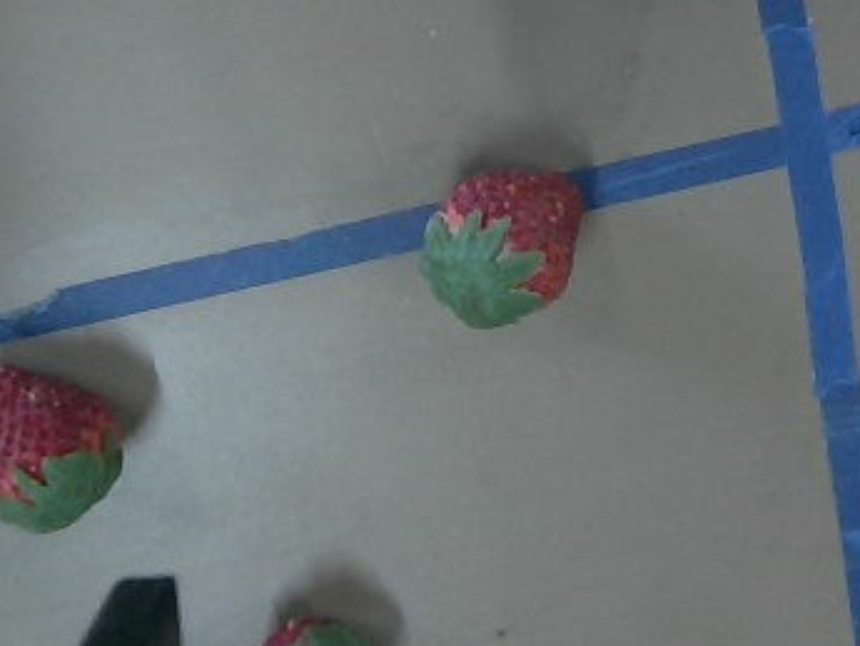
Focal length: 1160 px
Figure out the distance from the fingertips to the strawberry seen at (48, 457). (in cm) Digits only. 12.5
